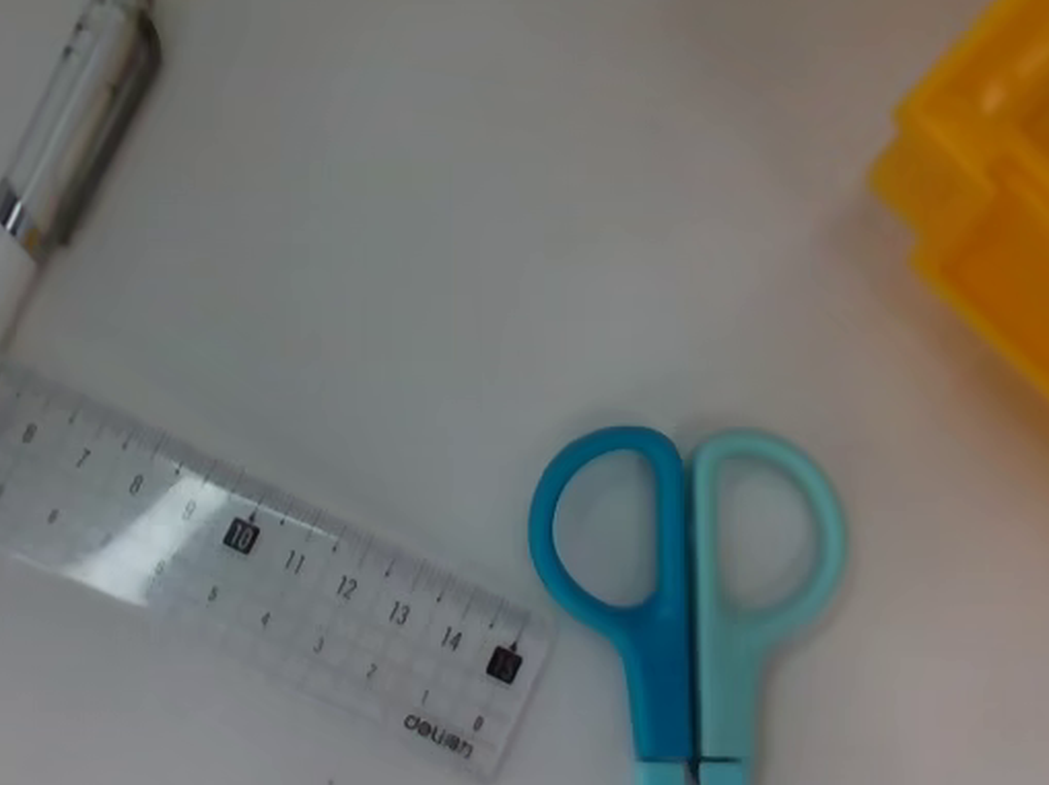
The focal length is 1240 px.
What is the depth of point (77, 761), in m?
0.206
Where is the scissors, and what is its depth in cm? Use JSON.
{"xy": [693, 650], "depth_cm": 20.4}
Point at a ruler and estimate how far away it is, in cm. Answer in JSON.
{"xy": [66, 485], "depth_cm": 21.1}
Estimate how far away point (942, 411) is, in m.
0.212
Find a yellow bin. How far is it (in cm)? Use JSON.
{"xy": [973, 172], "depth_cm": 15.9}
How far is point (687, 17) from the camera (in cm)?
22.9
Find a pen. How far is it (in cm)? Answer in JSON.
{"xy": [108, 64], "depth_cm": 22.2}
